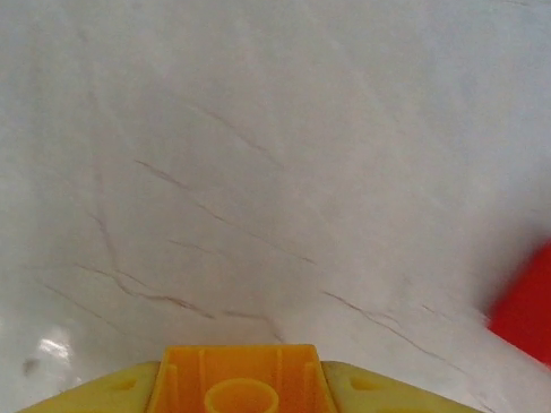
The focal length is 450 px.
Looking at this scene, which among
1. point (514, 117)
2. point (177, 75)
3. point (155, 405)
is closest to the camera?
point (155, 405)

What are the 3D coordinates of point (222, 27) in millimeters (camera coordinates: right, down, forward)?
(-11, -37, 93)

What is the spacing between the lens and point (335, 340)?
0.366 feet

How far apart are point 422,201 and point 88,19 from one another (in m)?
0.085

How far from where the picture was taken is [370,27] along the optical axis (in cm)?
10.1

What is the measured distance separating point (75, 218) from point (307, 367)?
0.057 m

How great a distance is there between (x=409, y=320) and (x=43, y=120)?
0.322ft

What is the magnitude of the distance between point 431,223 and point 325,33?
0.052 m

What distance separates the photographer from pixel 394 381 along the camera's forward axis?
80 mm

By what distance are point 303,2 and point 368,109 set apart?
2.7cm

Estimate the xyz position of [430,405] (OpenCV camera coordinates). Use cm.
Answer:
(2.5, 3.2, 7.2)

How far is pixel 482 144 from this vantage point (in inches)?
4.43

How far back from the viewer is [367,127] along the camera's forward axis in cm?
10.5

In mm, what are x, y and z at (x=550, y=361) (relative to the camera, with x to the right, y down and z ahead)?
(60, 34, 100)

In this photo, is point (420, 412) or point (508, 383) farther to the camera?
point (508, 383)

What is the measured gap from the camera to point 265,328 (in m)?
0.106

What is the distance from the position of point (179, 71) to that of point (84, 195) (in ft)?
0.108

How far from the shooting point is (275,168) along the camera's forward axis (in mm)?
101

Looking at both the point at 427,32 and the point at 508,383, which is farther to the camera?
the point at 508,383

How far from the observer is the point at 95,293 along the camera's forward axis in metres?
0.095

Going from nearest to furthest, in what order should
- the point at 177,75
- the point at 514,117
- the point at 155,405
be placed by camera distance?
1. the point at 155,405
2. the point at 177,75
3. the point at 514,117

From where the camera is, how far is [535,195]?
11.9cm
